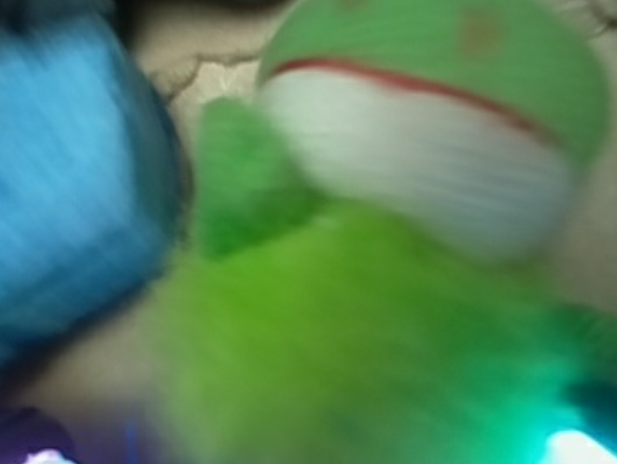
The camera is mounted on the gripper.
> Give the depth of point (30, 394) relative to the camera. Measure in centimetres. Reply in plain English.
Point (30, 394) sits 8.1 cm from the camera.
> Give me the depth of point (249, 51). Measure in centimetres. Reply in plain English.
The range from the camera to point (249, 51) is 8.0 cm.
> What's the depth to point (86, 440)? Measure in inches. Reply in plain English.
In this image, the depth of point (86, 440) is roughly 3.2 in.
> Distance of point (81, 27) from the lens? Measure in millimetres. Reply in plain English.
In camera coordinates, point (81, 27) has a depth of 70 mm.
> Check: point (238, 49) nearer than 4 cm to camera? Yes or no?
no
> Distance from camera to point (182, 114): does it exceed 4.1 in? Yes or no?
no
